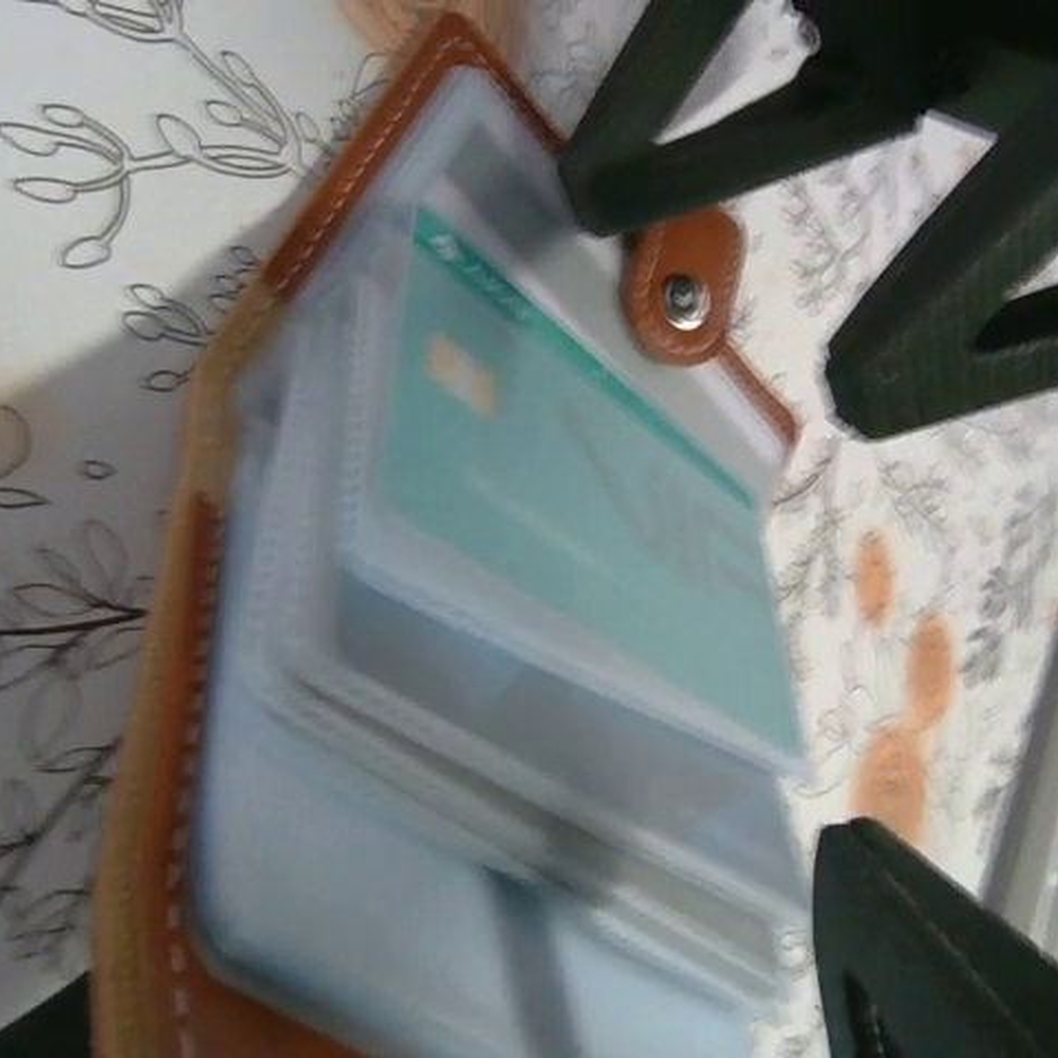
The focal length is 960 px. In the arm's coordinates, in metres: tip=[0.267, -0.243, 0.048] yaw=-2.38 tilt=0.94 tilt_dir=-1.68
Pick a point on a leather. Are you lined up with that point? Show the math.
Leather: pixel (166, 1012)
Where the gripper would land if it went straight down: (575, 870)
Offset right in the image ≈ -0.044 m
Offset up in the image ≈ -0.001 m
Image right, in the arm's axes = (cos(yaw), sin(yaw)) = (cos(-2.38), sin(-2.38)) = (-0.724, -0.690)
Image up, in the arm's axes = (-sin(yaw), cos(yaw)) = (0.690, -0.724)
Move = offset right * image right + offset up * image up = -0.044 * (-0.724, -0.690) + (-0.001) * (0.690, -0.724) = (0.031, 0.031) m
New position = tip + move = (0.267, -0.243) + (0.031, 0.031) = (0.298, -0.212) m
Length of the move = sqrt(0.031^2 + 0.031^2) = 0.044 m
Lined up (within 0.02 m)? 0.044 >= 0.02, so no
